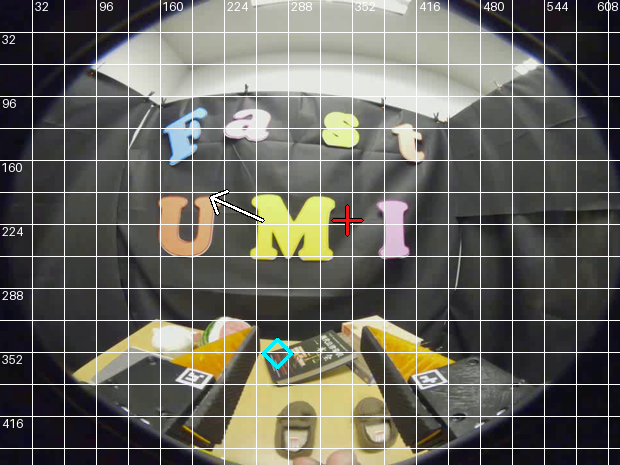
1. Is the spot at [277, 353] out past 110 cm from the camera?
nope
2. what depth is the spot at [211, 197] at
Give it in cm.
approximately 86.6 cm
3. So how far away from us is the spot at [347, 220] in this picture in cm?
approximately 90.0 cm
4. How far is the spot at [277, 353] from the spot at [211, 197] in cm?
approximately 77.9 cm
